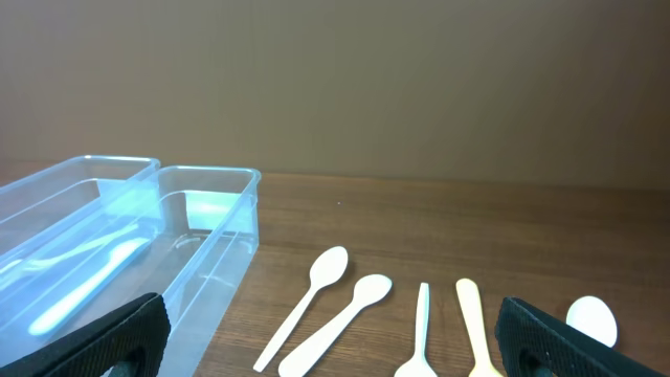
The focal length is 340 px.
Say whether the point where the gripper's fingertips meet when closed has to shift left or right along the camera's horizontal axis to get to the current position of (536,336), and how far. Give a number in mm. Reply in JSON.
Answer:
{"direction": "right", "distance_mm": 47}

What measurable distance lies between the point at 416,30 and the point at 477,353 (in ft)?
1.452

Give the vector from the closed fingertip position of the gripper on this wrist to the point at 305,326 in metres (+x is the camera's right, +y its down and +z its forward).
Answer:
(-0.025, 0.097, 0.227)

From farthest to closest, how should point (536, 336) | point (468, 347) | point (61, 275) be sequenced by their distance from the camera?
point (61, 275) → point (468, 347) → point (536, 336)

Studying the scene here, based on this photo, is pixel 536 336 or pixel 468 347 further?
pixel 468 347

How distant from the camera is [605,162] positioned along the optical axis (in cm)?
57.2

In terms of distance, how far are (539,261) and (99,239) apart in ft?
1.815

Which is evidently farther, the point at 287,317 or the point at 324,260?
the point at 324,260

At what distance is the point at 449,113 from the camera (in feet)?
1.861

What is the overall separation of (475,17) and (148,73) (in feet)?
1.811

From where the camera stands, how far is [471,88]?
544 mm

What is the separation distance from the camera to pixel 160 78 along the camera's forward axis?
0.601m

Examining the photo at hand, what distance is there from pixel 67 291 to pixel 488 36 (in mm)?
636

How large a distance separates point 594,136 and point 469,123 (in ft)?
0.665

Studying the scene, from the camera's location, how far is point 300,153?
0.636 metres

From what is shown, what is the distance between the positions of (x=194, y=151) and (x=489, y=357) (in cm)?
59.1

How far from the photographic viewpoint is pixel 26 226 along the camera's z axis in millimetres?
394

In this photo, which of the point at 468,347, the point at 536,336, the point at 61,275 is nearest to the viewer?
the point at 536,336

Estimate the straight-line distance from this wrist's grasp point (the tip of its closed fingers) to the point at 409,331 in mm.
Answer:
253

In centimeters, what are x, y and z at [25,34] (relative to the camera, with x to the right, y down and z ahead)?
(-54.0, -27.0, 59.4)

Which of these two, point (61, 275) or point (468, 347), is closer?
point (468, 347)

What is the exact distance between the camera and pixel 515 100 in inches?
21.40

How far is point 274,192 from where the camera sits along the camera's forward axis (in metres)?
0.576

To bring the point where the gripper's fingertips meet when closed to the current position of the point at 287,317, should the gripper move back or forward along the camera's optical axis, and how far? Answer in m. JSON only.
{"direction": "forward", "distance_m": 0.236}

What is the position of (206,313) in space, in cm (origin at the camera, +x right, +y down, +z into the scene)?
(-10.9, 11.0, 29.3)

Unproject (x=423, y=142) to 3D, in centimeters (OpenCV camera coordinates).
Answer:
(16.1, -7.8, 59.6)

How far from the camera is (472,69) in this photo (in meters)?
0.531
